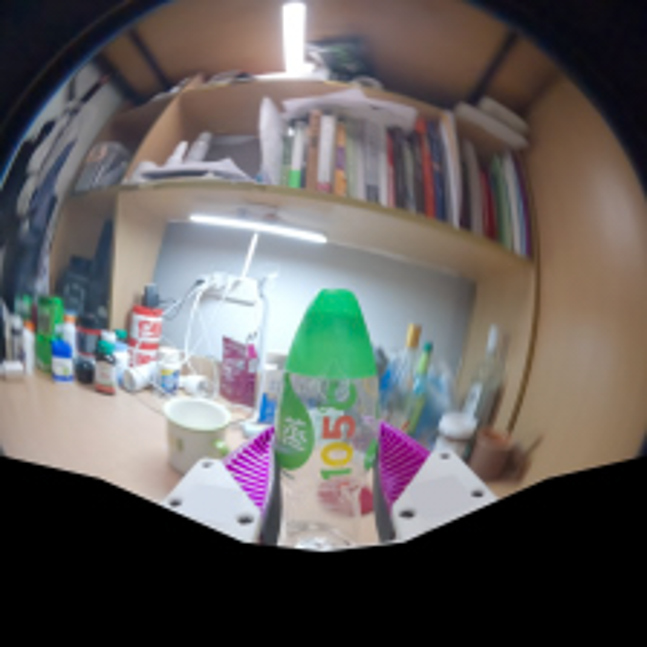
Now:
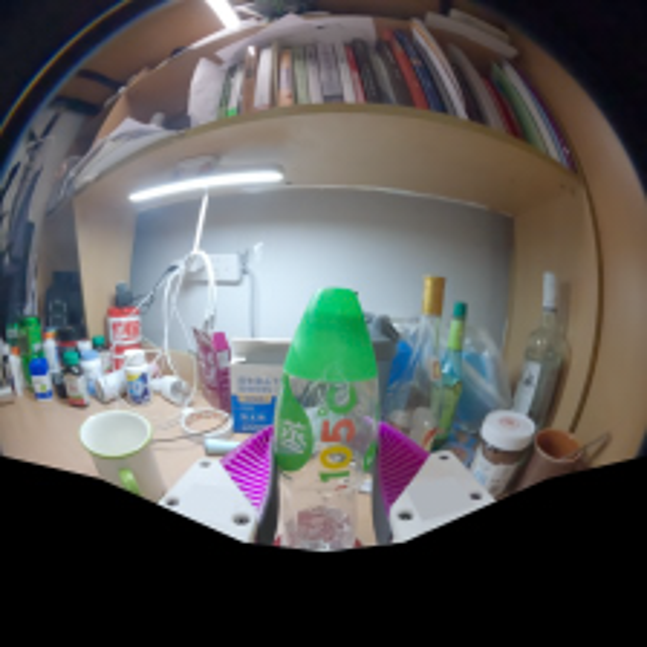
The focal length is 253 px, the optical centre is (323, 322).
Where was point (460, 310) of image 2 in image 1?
[428, 346]
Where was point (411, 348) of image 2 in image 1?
[394, 369]
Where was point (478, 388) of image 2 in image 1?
[436, 399]
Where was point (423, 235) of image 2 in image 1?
[404, 287]
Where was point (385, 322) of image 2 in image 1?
[381, 350]
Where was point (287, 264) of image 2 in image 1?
[296, 296]
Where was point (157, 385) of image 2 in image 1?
[181, 382]
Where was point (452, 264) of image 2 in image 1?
[423, 311]
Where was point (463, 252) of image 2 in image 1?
[433, 303]
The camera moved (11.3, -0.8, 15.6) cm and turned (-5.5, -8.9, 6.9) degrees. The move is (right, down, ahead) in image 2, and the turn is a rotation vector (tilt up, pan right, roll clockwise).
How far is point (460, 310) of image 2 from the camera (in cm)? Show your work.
Same point in image 1: (428, 346)
Lens distortion: too large to triangulate
Depth by eye ≈ 33.3 cm
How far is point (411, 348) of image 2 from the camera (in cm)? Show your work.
Same point in image 1: (394, 369)
Lens distortion: small
Corrected for the turn = (394, 369) rotated by (5.5, 8.9, -6.9) degrees = (442, 335)
Parallax in x = 442 - 411 = 31 px
Pixels from centre = 442 - 323 = 119 px
Depth = (focal length * move right - pixels from centre * move ahead) / parallax = (253 * 11.3 - 119 * 15.6) / 31 = (2858.9 - 1856.4) / 31 = 1002.5 / 31 = 32.3 cm
